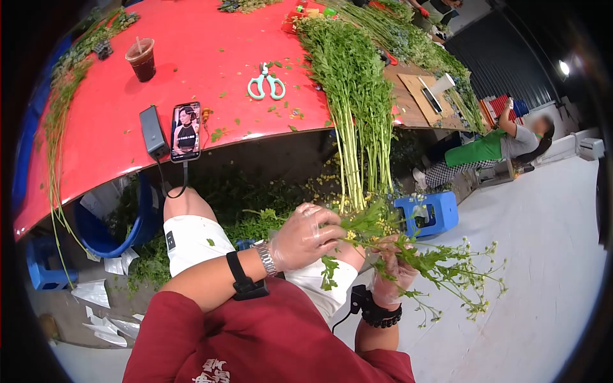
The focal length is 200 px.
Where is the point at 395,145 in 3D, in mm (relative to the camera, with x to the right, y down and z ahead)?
(826, -547, 1798)

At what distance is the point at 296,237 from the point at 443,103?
4.271 ft

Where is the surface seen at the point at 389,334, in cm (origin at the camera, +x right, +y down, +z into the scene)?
(16.6, 29.0, 32.9)

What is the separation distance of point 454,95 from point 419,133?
865mm

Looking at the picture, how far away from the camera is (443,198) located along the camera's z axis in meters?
1.24

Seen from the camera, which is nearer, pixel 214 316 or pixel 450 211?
pixel 214 316

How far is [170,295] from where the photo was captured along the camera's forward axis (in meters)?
0.22

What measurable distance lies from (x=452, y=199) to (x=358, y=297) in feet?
4.69

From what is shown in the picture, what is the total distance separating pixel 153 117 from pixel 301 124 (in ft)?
1.26

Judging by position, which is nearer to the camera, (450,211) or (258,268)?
(258,268)

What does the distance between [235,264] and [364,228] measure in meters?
0.23

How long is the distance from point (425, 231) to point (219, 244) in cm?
147.0

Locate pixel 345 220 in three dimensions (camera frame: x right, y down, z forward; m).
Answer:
(0.059, 0.036, 0.344)

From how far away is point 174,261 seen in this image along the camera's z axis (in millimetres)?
406

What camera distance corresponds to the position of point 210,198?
3.217 ft

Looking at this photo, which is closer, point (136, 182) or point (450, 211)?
point (136, 182)

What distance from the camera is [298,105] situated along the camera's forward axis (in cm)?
51.5

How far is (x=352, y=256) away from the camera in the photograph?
0.73 metres

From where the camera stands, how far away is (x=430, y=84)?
93.9cm

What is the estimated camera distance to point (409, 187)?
1.75 meters

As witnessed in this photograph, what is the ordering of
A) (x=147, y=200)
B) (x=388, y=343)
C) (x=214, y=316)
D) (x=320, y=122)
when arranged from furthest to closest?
1. (x=147, y=200)
2. (x=320, y=122)
3. (x=388, y=343)
4. (x=214, y=316)

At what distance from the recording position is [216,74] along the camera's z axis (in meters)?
0.43

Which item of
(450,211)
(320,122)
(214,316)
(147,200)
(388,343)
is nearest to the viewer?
(214,316)
